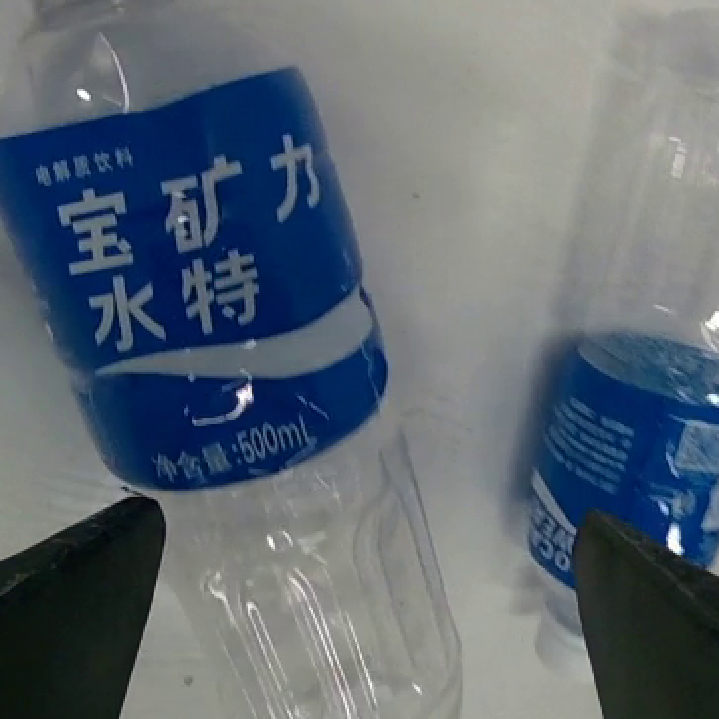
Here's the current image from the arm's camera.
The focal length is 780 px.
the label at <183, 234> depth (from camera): 126 mm
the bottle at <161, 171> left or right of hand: Left
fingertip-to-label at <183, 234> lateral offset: 29 mm left
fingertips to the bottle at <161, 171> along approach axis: 28 mm
